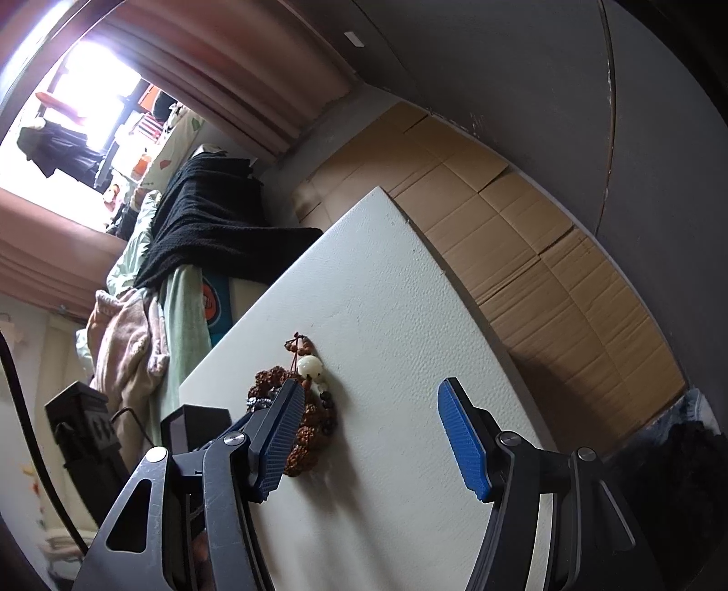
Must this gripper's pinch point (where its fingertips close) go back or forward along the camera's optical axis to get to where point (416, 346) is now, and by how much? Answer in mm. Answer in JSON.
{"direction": "forward", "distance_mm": 47}

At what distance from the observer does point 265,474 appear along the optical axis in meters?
0.068

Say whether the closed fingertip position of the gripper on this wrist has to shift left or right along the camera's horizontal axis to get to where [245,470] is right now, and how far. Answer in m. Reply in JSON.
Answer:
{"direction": "left", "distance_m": 0.037}

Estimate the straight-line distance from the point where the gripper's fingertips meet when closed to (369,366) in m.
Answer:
0.064

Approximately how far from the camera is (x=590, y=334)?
430 mm

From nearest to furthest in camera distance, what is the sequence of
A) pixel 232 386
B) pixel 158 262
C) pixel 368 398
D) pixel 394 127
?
pixel 368 398 < pixel 232 386 < pixel 158 262 < pixel 394 127

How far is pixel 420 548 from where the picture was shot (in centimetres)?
13.2

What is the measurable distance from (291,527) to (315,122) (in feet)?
5.249

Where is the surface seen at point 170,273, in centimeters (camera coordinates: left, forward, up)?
(49.6, 57.3, 9.9)

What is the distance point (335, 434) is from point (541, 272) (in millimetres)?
544

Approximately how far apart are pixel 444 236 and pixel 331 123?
98.9 centimetres

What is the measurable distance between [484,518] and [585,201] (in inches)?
23.09

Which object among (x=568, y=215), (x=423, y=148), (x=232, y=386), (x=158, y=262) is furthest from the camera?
(x=423, y=148)

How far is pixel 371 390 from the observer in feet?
0.615

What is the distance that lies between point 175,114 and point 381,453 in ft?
5.542

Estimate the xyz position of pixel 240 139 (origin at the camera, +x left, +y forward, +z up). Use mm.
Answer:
(642, 1103, 867)

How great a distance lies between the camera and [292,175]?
1223 mm

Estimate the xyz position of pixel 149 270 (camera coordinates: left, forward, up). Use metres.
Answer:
(0.582, 0.572, 0.113)

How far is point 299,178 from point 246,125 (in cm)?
41.5

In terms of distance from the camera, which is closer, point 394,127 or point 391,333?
point 391,333

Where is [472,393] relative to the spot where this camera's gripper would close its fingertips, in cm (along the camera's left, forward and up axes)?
(-5.8, 1.8, -0.9)

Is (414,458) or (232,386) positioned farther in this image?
(232,386)

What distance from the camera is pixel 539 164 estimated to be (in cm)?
48.3

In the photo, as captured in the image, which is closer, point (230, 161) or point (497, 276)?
point (497, 276)

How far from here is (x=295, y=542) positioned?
184 mm

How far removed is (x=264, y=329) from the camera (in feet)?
0.901

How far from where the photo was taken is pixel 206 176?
0.834 metres
